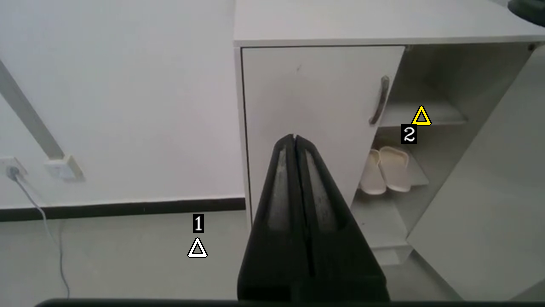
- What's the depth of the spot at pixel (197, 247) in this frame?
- about 93.7 centimeters
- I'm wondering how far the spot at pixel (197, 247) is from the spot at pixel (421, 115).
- about 76.9 centimeters
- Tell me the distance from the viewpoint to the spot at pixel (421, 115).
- about 59.8 centimeters
